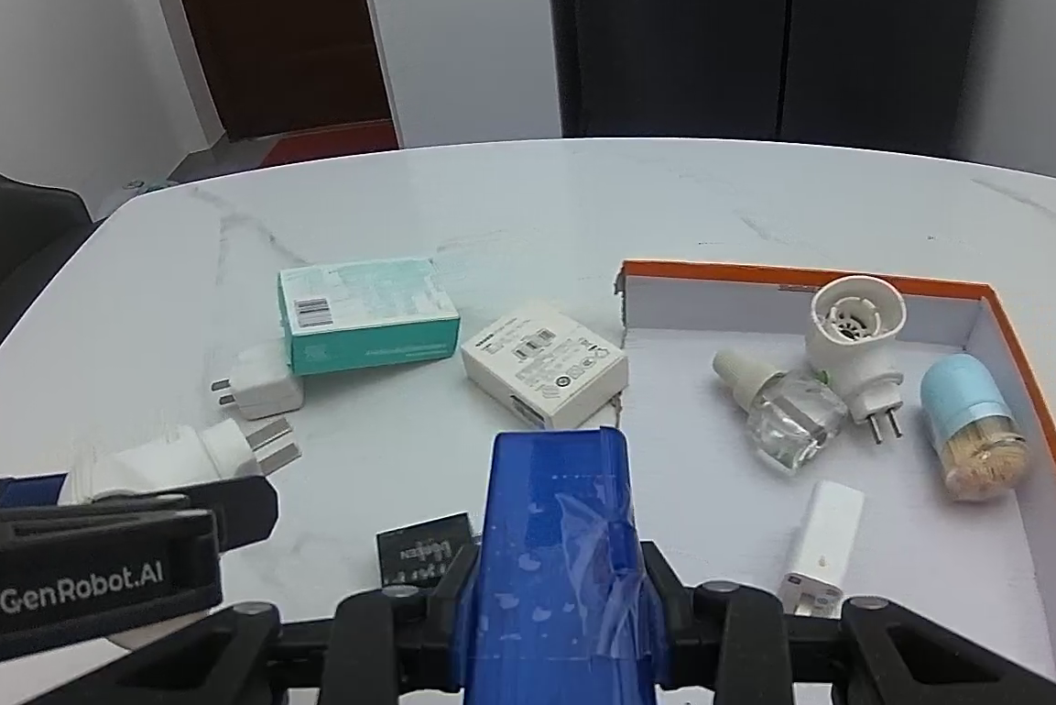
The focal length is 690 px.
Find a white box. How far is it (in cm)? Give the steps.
Location: (536, 359)
Opposite edges: (487, 326), (603, 404)
Size in pixels = sqrt((603 - 487)^2 + (404 - 326)^2) = 140 px
True size ≈ 7.9 cm
Depth = focal length * true size / size in pixels = 690 * 7.9 / 140 = 38.9 cm
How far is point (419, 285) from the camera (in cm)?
40.4
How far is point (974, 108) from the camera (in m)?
1.182
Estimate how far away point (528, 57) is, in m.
1.204
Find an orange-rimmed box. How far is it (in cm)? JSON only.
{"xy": [1008, 570], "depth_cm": 27.5}
